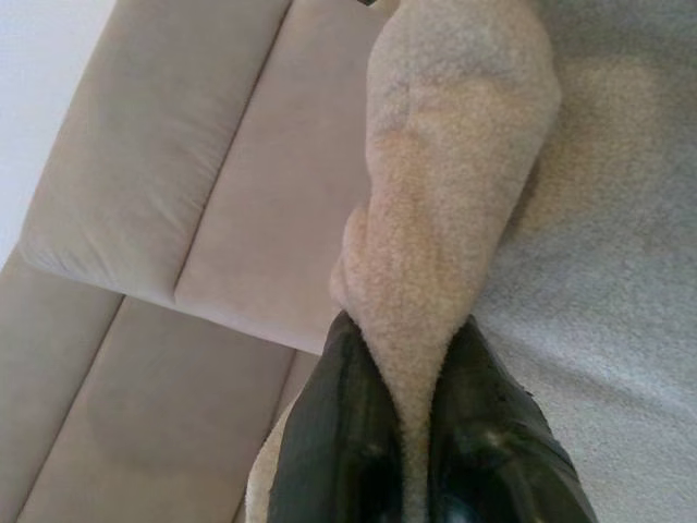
measured depth of the soft beige fluffy pillow @ (456, 217): 69 millimeters
camera range to the spot at pixel (653, 181): 81 millimeters
sensor-to-spot at pixel (575, 423) distance: 104 millimeters
viewer distance to the spot at pixel (579, 413): 101 millimeters
